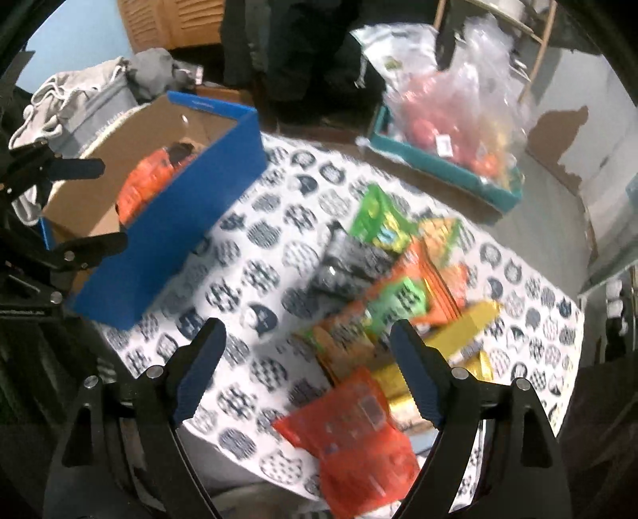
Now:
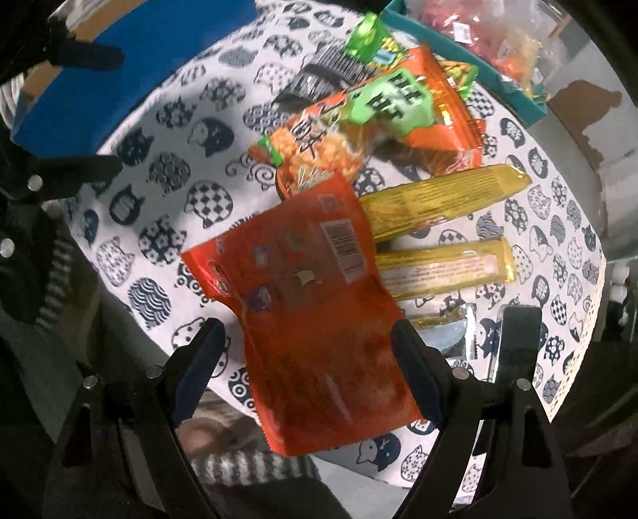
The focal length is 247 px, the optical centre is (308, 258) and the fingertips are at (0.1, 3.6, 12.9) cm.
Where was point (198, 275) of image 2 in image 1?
[283, 433]
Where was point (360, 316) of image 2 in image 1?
[385, 444]
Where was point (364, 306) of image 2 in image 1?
[385, 439]
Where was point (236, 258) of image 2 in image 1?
[314, 428]
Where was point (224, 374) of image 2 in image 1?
[301, 481]
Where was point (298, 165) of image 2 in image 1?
[336, 354]
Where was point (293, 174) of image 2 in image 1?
[332, 358]
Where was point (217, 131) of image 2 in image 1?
[263, 316]
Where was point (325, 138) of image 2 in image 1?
[355, 342]
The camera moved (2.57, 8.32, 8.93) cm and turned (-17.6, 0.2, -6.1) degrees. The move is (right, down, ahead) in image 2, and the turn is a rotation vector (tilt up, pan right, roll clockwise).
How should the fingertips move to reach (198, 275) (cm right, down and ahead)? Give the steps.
Match in image 1: (283, 433)
Lens distortion: significant, but it mostly cancels in the depth
With the camera's turn undone = (283, 433) rotated by (17.6, -0.2, 6.1) degrees = (274, 334)
Parallax in x = 274 - 198 = 76 px
Pixels from centre = 274 - 308 = -34 px
Depth = (focal length * move right - pixels from centre * move ahead) / parallax = (247 * 2.57 - (-34) * 8.93) / 76 = (634.79 - (-303.62)) / 76 = 938.41 / 76 = 12.3 cm
Right of the camera ≈ -6.0 cm
Down from the camera ≈ 0.9 cm
From the fingertips = (right, down, depth) - fingertips = (-6.0, 0.9, 12.3) - (0.1, 3.6, 12.9) = (-6.1, -2.7, -0.6) cm
If I closed now, would that point be between the fingertips? no
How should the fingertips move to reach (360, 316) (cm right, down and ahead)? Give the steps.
Match in image 1: (385, 444)
Lens distortion: too large to triangulate
Depth ≈ 11.0 cm
Right of the camera = (x - centre x) * depth / focal length = (360 - 308) * 11.0 / 247 = 2.3 cm
Down from the camera = (y - centre y) * depth / focal length = (316 - 258) * 11.0 / 247 = 2.6 cm
From the fingertips = (right, down, depth) - fingertips = (2.3, 2.6, 11.0) - (0.1, 3.6, 12.9) = (2.2, -1.0, -1.9) cm
If I closed now, would that point be between the fingertips? maybe
